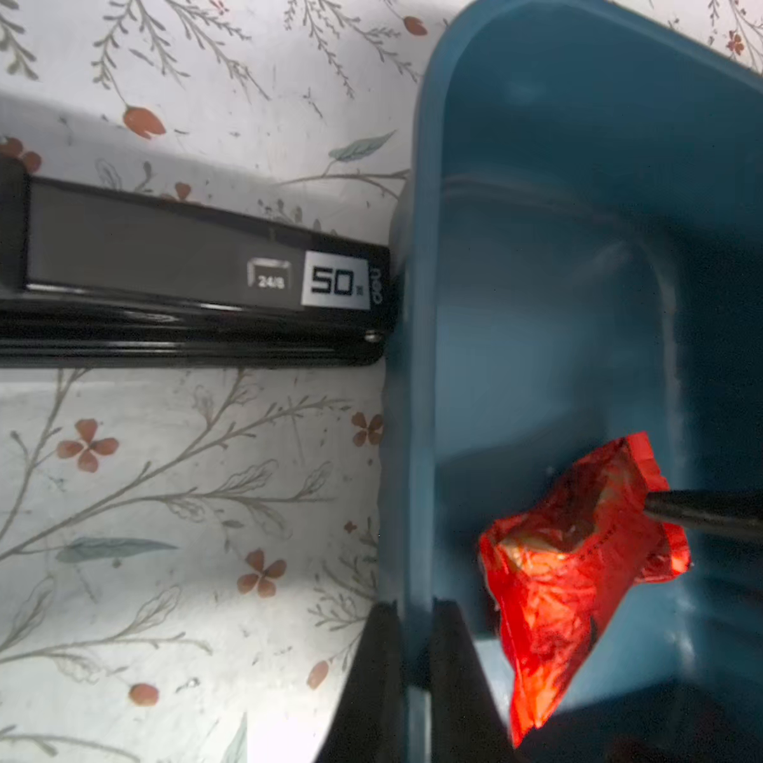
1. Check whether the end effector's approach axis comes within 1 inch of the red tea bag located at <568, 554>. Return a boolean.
False
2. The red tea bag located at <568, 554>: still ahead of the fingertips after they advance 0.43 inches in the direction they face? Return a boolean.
True
